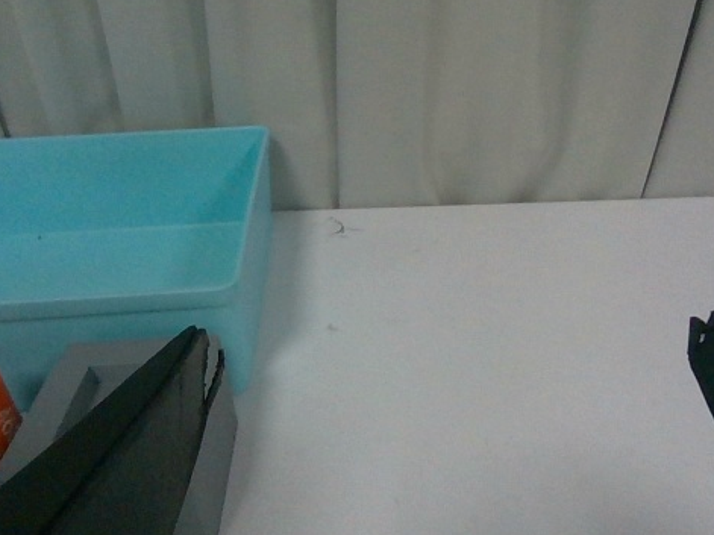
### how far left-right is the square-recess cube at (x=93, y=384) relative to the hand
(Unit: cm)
16.9 to the left

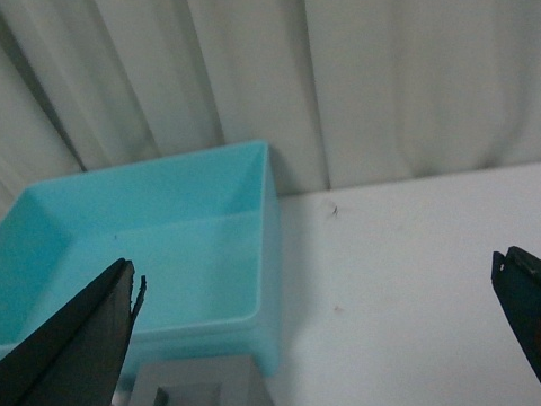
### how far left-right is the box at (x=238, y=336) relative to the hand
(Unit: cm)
2.6 to the left

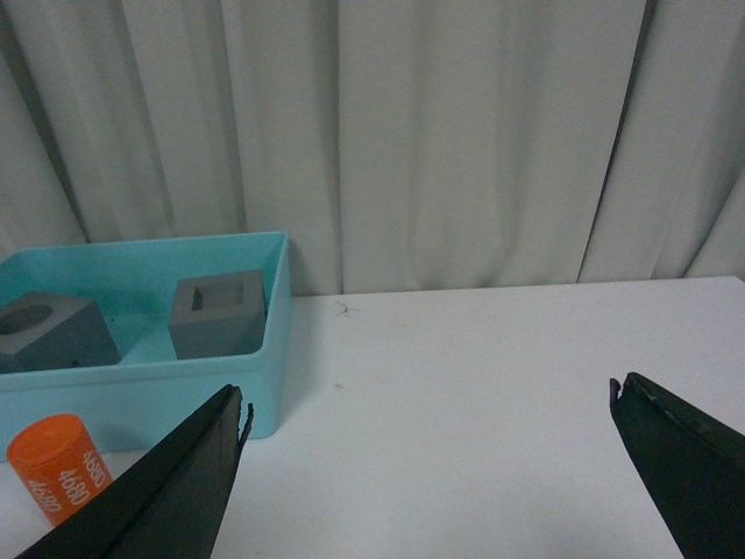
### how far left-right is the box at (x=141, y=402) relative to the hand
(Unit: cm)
19.6 to the left

